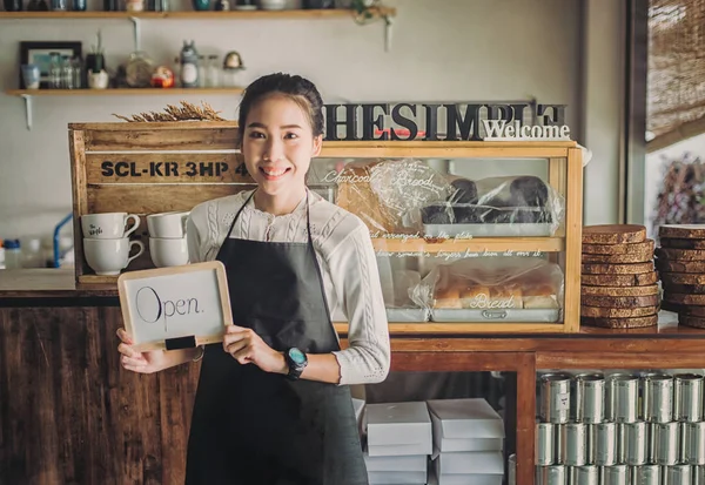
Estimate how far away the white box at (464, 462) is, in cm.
194.6
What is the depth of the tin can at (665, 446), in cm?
191.6
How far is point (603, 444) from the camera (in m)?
1.92
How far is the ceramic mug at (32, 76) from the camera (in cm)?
419.5
